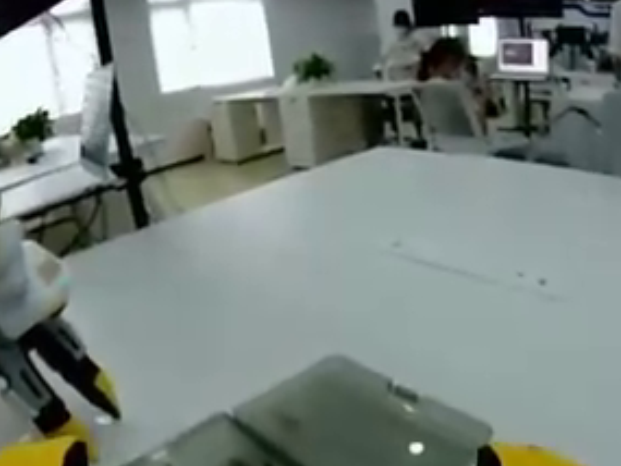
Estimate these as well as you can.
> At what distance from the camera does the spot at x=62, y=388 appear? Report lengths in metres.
0.425 metres
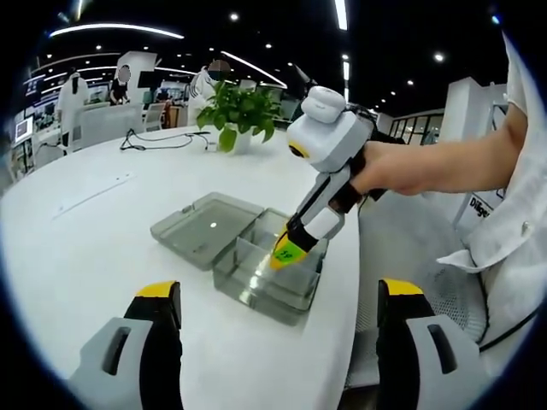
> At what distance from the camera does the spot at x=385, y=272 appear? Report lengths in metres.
0.248 metres
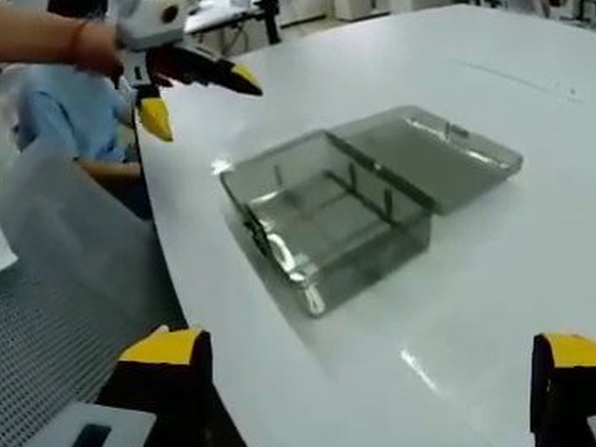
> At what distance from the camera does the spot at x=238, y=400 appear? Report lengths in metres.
0.209 metres
